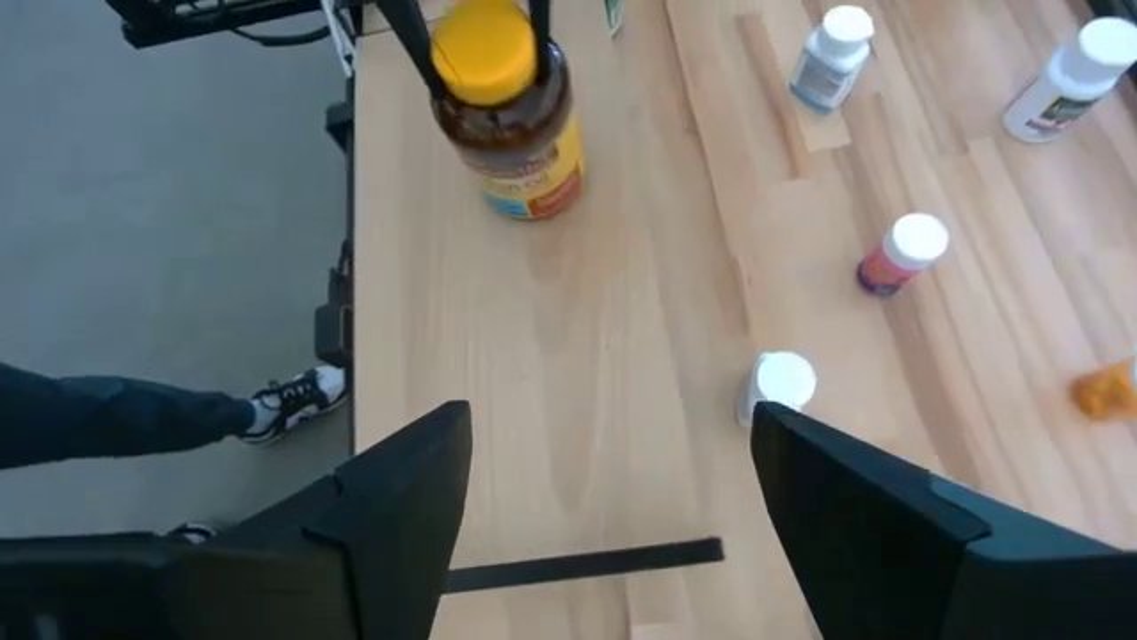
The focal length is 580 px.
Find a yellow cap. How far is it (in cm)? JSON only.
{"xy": [484, 52], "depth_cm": 24.6}
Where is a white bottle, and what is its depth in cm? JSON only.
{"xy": [1091, 61], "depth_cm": 43.4}
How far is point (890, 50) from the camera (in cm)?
56.1
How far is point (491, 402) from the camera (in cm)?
34.0
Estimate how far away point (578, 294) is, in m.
0.356
